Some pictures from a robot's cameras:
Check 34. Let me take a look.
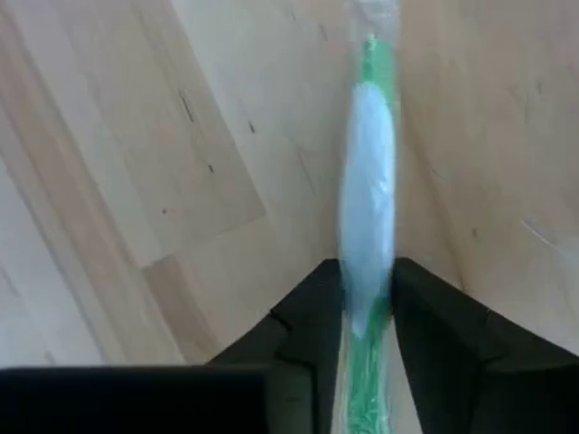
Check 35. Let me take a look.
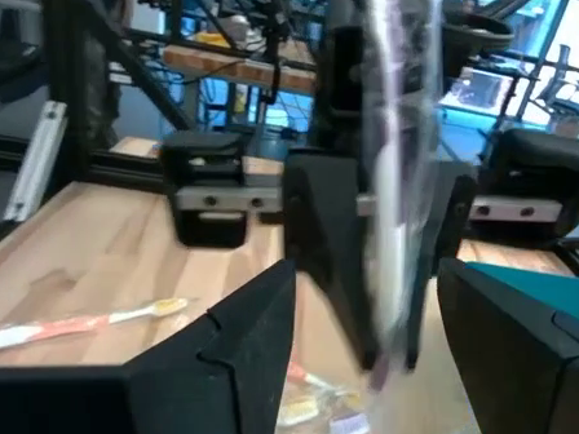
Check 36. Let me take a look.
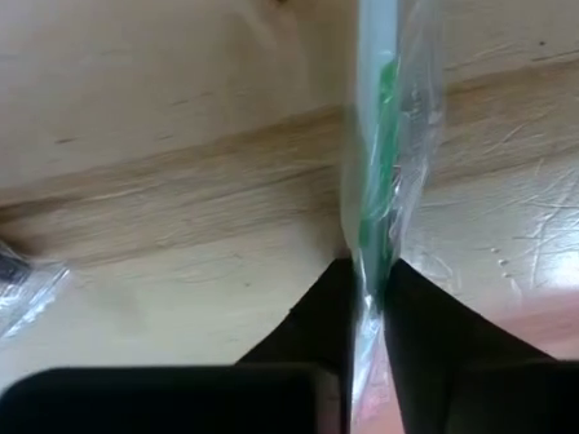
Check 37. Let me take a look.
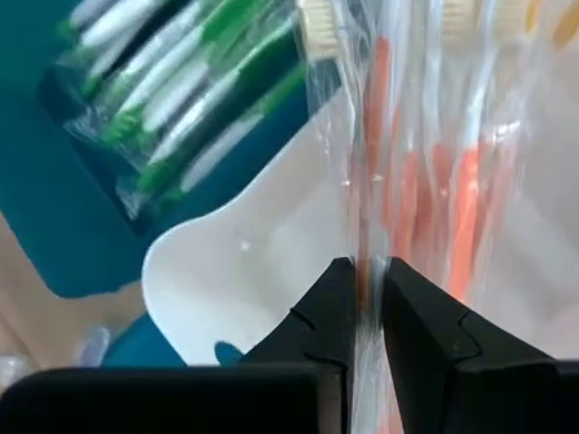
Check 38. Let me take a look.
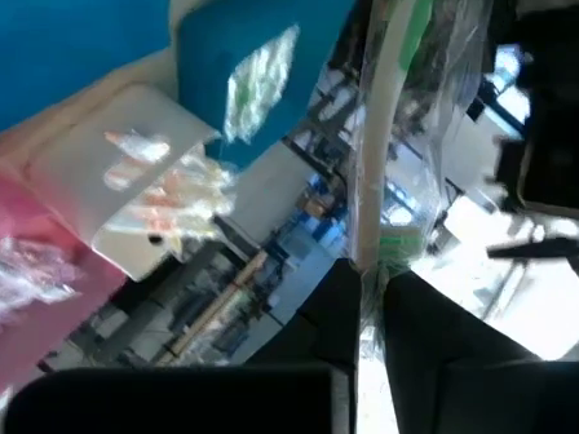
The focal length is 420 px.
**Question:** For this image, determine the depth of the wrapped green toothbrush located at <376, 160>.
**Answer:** 0.097 meters.

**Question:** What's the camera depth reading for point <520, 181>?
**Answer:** 0.152 meters.

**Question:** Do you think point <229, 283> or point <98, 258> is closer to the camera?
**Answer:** Point <98, 258>.

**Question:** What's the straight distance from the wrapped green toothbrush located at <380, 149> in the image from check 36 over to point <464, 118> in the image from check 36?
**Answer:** 0.017 meters.

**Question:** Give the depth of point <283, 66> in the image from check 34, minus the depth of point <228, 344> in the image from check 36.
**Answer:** -0.024 meters.

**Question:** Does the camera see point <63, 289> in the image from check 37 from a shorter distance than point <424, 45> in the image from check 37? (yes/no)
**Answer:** No.

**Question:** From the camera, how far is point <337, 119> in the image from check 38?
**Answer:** 3.588 meters.

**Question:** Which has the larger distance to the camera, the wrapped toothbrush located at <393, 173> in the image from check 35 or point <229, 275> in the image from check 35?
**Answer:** Point <229, 275> in the image from check 35.

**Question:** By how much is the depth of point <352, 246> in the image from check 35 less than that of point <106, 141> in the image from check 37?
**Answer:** 0.094 meters.

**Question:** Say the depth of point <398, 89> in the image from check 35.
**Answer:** 0.108 meters.

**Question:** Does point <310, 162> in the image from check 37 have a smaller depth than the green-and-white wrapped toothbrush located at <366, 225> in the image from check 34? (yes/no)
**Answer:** No.

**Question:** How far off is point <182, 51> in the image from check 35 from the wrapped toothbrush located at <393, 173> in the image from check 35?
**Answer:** 1.637 meters.

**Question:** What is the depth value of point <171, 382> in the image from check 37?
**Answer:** 0.037 meters.

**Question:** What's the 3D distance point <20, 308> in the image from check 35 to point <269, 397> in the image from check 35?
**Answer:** 0.389 meters.

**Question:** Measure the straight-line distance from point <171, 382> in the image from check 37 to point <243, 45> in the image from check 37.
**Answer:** 0.207 meters.

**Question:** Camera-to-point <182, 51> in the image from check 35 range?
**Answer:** 1.577 meters.

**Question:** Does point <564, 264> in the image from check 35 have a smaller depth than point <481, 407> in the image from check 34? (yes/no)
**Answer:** No.

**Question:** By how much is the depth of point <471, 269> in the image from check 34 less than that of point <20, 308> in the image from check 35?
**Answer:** 0.296 meters.

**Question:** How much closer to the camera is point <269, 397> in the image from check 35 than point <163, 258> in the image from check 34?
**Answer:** 0.039 meters.

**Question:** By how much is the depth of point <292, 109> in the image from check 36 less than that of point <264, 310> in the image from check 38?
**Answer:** 3.444 meters.

